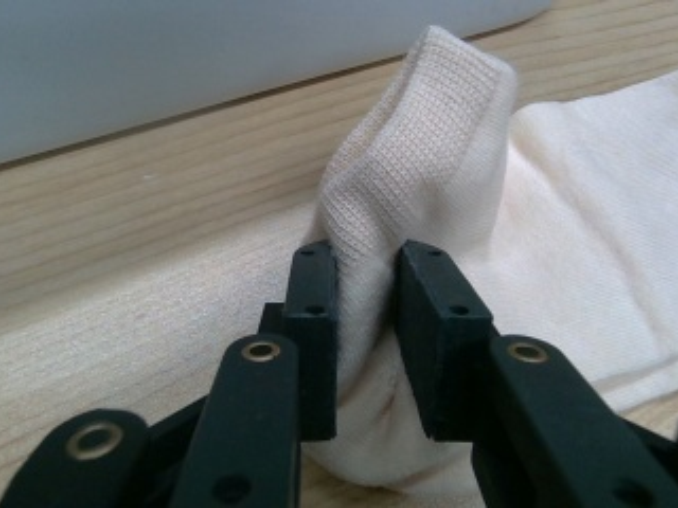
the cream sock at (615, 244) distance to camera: 13.5 centimeters.
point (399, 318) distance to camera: 9.3 centimeters.
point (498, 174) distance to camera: 9.8 centimeters.
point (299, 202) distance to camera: 12.8 centimeters.
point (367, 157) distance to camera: 8.5 centimeters.
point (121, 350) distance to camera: 10.3 centimeters.
